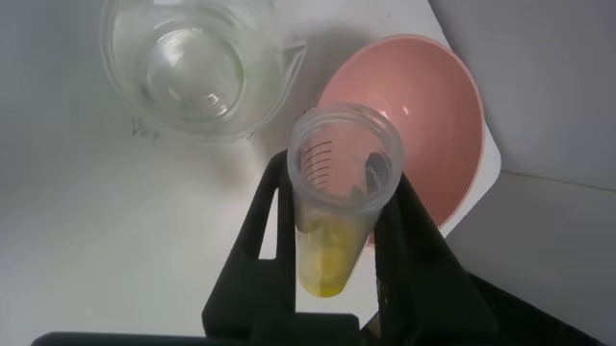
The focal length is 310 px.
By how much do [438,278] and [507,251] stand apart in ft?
1.784

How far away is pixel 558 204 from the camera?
0.353 meters

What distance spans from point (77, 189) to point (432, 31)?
32.7 cm

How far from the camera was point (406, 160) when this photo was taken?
29.0 centimetres

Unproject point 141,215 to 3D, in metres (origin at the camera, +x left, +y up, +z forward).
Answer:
(0.122, -0.029, 0.231)

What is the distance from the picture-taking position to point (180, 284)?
25.2 cm

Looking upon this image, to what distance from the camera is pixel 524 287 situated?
1.852 ft

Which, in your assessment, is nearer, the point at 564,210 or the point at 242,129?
the point at 242,129

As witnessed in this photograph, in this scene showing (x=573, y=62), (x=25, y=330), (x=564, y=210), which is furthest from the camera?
(x=564, y=210)

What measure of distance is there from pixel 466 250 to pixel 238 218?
553mm

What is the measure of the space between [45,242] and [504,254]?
0.616 m

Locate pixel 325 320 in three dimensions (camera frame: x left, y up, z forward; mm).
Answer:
(-4, -30, 64)

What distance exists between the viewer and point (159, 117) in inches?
8.80

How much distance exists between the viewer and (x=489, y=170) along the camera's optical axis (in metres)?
0.366

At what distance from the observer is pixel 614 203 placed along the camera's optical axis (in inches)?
11.70

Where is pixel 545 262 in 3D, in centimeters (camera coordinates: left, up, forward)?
(-35.3, -12.8, 45.6)

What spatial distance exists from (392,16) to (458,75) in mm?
88

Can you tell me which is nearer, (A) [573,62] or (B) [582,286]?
(A) [573,62]

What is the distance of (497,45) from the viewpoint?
0.273 metres

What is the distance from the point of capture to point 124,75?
0.694ft

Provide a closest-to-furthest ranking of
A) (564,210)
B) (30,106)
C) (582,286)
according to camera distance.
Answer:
(30,106) → (564,210) → (582,286)

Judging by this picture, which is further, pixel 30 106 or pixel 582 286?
pixel 582 286

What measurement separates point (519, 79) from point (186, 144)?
29.4 centimetres
